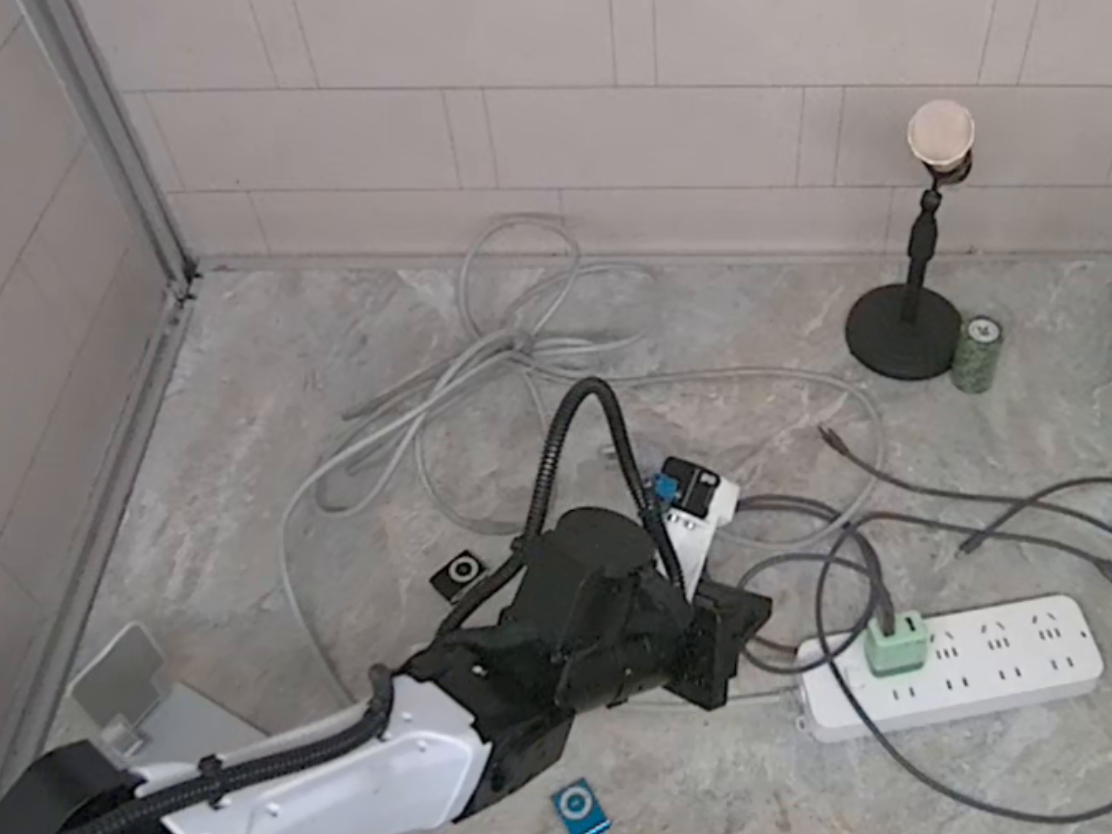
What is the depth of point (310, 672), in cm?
92.8
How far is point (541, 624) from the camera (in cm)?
65.1
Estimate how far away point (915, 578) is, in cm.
99.1
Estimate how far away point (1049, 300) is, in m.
1.185
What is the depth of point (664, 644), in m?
0.732
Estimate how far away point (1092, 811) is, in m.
0.866
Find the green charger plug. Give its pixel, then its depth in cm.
(897, 651), 88.0 cm
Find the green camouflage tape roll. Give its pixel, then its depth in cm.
(980, 341), 106.7 cm
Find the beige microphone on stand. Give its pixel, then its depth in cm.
(904, 333), 113.8 cm
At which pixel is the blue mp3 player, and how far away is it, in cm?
(581, 813), 85.4 cm
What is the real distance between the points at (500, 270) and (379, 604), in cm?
36.8
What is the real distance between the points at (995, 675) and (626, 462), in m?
0.359
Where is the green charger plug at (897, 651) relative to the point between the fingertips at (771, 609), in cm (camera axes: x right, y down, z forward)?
9.3, 4.0, 4.8
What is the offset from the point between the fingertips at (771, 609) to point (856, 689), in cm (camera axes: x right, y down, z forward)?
6.5, 7.1, 6.3
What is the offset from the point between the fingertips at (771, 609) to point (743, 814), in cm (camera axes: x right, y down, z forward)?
-1.8, 15.3, 3.4
